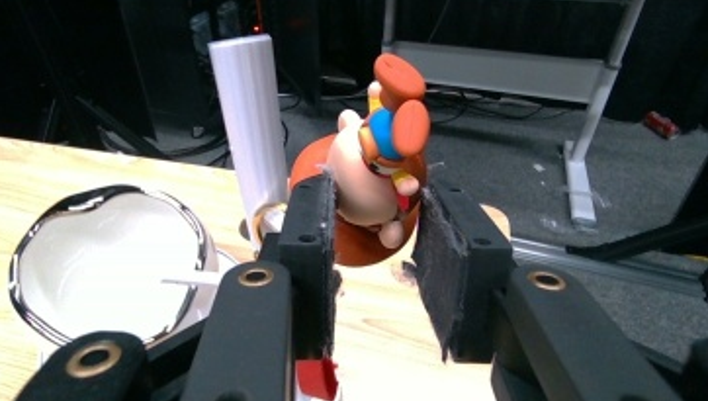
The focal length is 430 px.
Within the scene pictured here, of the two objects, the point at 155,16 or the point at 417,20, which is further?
the point at 417,20

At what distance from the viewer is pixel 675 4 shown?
5.181 feet

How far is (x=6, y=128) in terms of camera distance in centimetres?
129.0

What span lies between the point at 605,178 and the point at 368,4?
3.734 ft

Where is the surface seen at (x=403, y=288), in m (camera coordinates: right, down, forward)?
(0.044, 0.078, 0.380)

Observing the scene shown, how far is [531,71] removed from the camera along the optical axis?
1.464 meters

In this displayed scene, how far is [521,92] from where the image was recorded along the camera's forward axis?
1523 millimetres

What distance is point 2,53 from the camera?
4.049ft

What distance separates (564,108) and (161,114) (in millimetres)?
1719

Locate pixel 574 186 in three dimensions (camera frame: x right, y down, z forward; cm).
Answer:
(74.0, -4.6, 144.8)

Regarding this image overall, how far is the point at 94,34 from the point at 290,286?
5.432ft

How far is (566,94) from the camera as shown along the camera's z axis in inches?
58.14

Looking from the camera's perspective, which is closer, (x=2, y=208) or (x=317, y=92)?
(x=2, y=208)

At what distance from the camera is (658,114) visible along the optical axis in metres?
1.827

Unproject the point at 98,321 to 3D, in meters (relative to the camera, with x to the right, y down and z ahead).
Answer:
(-0.192, 0.091, 0.312)

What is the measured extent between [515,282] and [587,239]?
1409 millimetres

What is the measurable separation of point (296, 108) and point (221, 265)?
1.609 m

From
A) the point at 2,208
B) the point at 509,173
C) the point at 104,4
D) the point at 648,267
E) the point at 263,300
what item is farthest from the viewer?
the point at 509,173

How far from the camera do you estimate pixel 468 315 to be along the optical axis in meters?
0.079

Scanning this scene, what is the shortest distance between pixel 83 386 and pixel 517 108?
6.819ft

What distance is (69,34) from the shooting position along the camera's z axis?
4.485 ft

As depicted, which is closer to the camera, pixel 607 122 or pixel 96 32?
pixel 96 32

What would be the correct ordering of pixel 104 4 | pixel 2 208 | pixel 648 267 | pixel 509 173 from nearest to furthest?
pixel 2 208 < pixel 648 267 < pixel 104 4 < pixel 509 173
